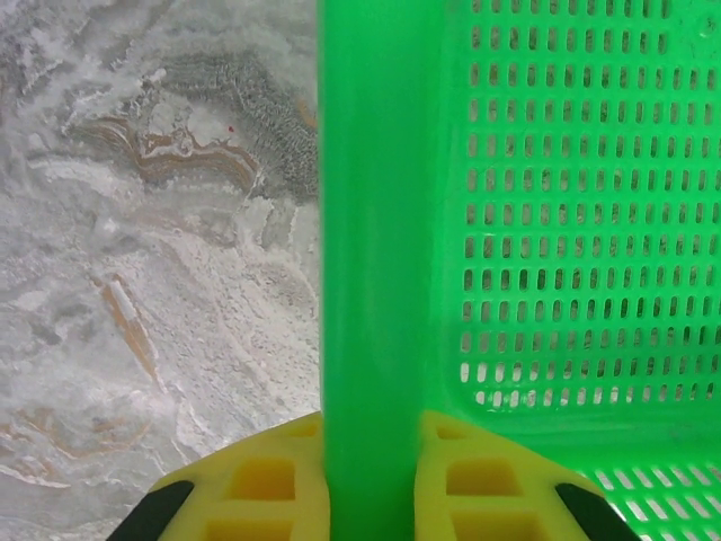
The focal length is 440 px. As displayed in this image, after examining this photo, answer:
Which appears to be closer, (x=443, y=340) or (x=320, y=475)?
(x=320, y=475)

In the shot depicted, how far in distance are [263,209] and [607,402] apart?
162 millimetres

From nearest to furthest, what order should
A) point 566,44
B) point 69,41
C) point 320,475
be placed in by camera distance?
point 320,475
point 566,44
point 69,41

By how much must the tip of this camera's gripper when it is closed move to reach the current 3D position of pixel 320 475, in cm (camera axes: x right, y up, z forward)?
(-0.8, 0.4, -2.6)

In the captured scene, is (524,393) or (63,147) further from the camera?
(63,147)

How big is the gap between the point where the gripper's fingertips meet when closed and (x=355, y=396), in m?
0.04

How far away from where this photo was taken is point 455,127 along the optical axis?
16.7cm

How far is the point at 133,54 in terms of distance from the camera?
0.19 m

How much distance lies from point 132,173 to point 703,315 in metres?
0.25

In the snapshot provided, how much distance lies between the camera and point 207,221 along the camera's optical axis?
194 millimetres

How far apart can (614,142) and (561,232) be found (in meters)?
0.04

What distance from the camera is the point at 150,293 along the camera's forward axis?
0.20m

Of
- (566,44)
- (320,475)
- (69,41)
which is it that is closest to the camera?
(320,475)

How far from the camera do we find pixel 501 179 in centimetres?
17.0

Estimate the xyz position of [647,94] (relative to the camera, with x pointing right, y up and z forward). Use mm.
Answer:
(106, 67, 164)

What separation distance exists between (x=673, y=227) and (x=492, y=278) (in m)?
0.07

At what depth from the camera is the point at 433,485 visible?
2.48 inches

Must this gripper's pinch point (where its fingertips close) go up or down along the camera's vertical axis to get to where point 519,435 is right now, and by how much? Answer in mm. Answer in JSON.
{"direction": "down", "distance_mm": 27}

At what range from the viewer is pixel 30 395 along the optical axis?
0.21 metres

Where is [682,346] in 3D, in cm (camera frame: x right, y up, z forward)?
(12.7, -3.0, 17.5)

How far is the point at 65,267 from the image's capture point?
0.661 feet

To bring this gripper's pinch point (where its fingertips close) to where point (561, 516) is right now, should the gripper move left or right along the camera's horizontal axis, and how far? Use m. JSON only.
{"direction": "right", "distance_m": 0.024}

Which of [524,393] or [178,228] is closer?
[524,393]

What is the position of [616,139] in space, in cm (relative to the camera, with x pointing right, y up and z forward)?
(9.6, 5.0, 16.7)

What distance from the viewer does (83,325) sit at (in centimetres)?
20.5

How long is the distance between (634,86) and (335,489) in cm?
17.7

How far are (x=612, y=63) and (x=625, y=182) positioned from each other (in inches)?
1.74
